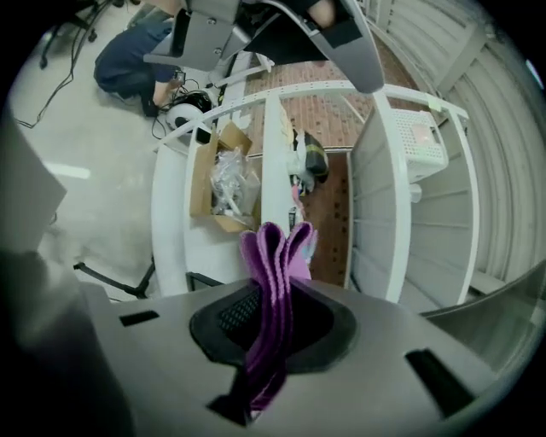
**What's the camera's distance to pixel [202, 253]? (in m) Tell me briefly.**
The range from the camera to pixel [202, 253] is 0.597 m.

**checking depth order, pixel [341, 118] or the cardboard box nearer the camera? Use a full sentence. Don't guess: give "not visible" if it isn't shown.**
Weighing pixel [341, 118] against the cardboard box for camera distance, the nearer is the cardboard box.

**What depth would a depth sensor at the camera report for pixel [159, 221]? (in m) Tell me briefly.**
From the lens, pixel [159, 221] is about 0.725 m away.

